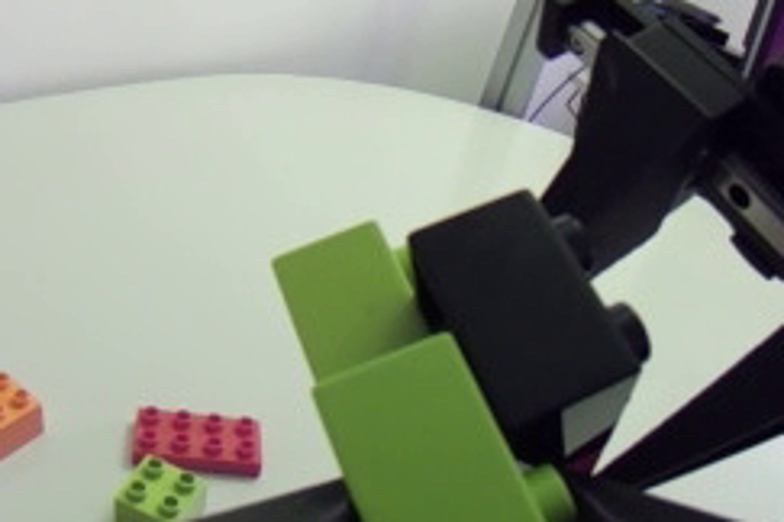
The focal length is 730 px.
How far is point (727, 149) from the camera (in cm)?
16.4
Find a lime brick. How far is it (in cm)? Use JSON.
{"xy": [430, 426], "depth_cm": 9.1}
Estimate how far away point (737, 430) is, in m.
0.13
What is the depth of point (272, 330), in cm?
44.4
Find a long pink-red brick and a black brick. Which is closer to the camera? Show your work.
Long pink-red brick: at (195, 439), depth ≈ 33.0 cm
Black brick: at (524, 320), depth ≈ 9.9 cm
Depths: 9.9 < 33.0
Closer to the camera: black brick
